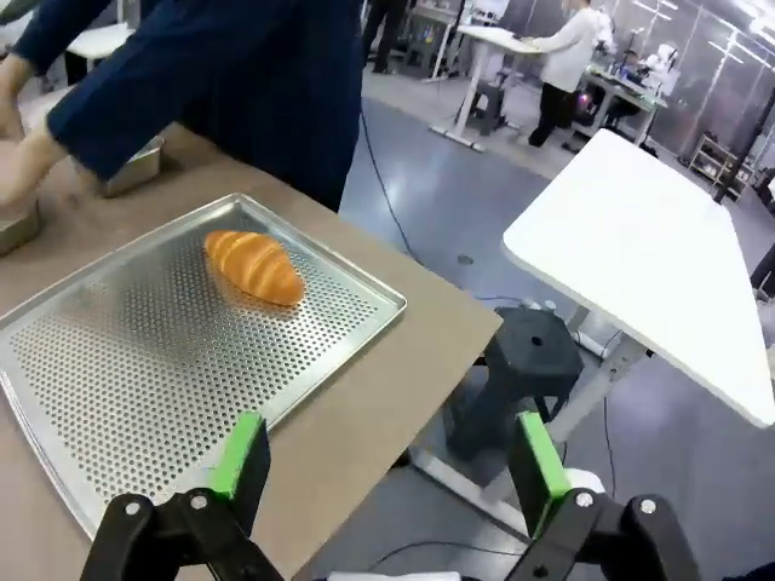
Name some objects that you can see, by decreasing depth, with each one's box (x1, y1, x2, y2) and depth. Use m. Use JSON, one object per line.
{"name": "black plastic stool", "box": [466, 81, 506, 136], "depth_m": 3.579}
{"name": "white table", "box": [431, 25, 540, 151], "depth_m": 2.861}
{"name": "white table", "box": [68, 23, 134, 70], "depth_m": 1.165}
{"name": "black plastic stool", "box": [447, 307, 584, 460], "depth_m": 1.161}
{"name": "white table", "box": [503, 130, 775, 443], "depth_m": 0.798}
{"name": "metal loaf pan", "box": [75, 136, 165, 199], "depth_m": 0.562}
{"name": "croissant bread", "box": [205, 230, 304, 306], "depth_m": 0.452}
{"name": "metal loaf pan", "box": [0, 203, 42, 257], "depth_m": 0.421}
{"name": "perforated metal tray", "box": [0, 194, 406, 536], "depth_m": 0.368}

